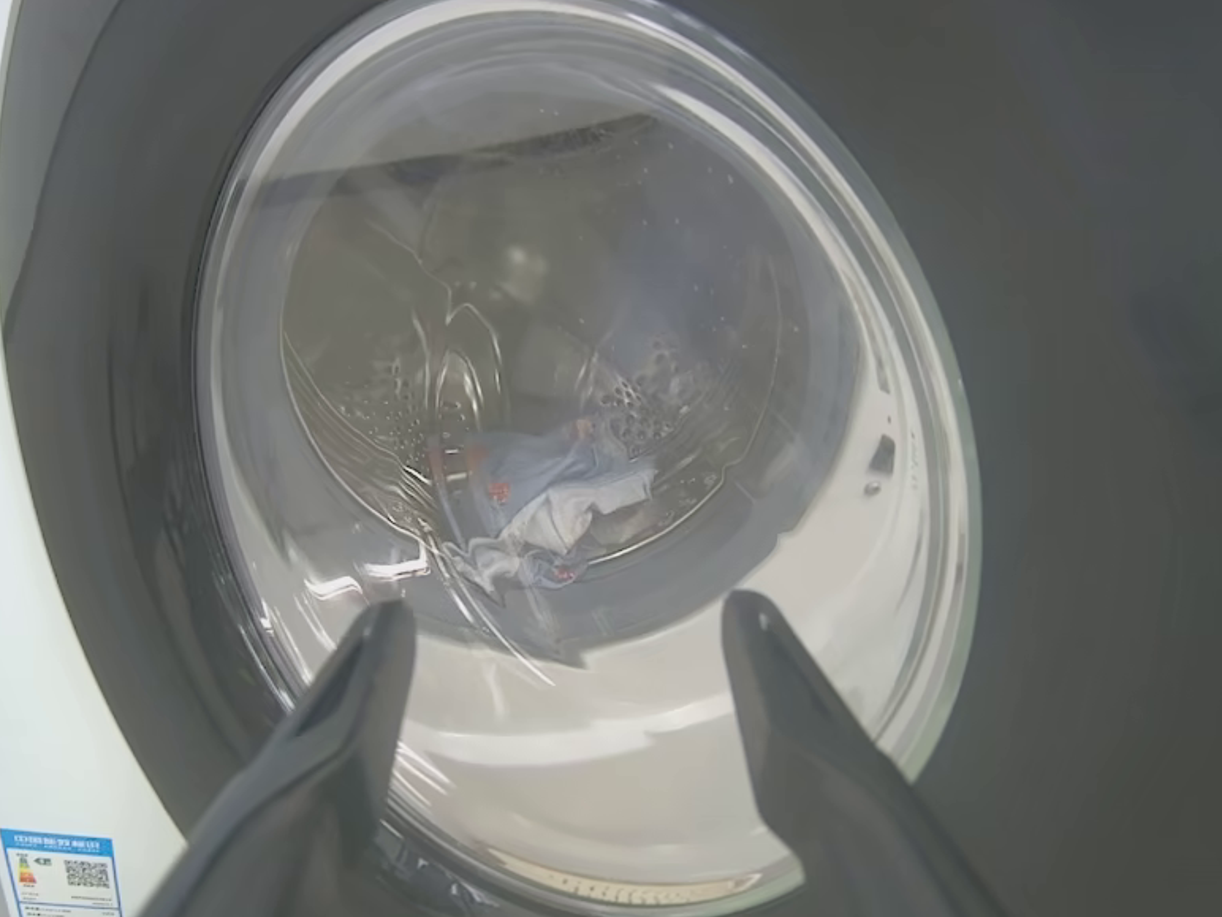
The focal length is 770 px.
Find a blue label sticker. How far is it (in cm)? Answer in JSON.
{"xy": [59, 865], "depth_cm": 47.2}
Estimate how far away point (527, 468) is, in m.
0.473
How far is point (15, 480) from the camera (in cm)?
35.8
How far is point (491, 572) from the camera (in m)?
0.477
